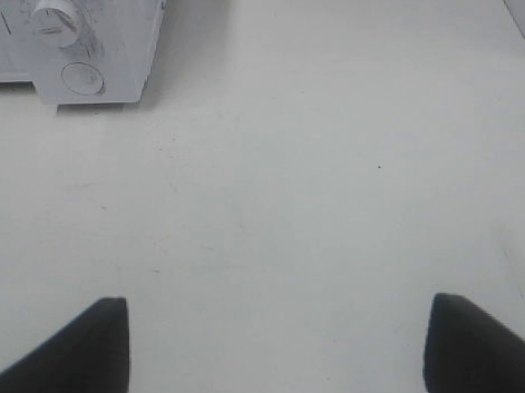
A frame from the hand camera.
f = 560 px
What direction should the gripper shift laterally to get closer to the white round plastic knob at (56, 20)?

left

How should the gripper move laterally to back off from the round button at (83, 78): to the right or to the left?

right

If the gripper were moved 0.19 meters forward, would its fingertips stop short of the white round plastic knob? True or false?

true

